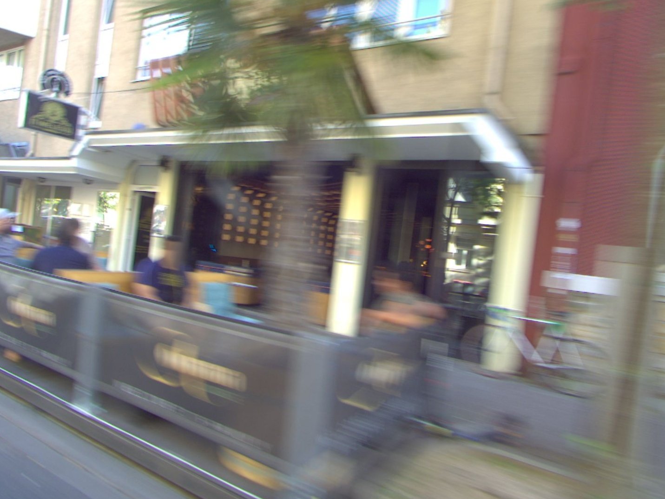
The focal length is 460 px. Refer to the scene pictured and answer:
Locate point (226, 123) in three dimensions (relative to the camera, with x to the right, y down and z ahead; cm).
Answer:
(-77, -88, 335)

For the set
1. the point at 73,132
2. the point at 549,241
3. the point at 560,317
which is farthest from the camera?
the point at 73,132

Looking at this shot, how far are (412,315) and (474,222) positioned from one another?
2429 centimetres

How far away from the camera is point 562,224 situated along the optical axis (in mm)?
6043

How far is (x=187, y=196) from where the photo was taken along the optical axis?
10.3m

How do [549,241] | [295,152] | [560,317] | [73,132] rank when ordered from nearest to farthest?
[295,152]
[560,317]
[549,241]
[73,132]

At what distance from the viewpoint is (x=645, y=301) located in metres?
2.29

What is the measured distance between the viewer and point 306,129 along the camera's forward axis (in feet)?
9.72

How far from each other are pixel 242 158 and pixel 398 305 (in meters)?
1.63

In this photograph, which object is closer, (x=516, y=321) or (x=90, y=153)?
(x=516, y=321)

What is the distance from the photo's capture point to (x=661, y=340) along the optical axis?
2.27 meters

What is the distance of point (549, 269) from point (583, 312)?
2.18ft

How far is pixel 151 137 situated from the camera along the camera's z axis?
8816mm

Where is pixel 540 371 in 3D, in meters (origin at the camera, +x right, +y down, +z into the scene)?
(2.73, 1.54, 5.96)

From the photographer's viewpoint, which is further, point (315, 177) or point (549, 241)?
point (549, 241)

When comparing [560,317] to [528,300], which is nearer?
[560,317]

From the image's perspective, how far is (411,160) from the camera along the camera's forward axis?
288 inches

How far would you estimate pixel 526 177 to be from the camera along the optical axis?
6.24m

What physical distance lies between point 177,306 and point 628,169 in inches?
218

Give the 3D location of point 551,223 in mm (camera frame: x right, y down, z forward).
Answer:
(2938, -334, 6120)

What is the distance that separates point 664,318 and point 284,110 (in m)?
2.21

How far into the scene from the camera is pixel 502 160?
538 centimetres

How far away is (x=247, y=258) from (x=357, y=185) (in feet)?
17.9
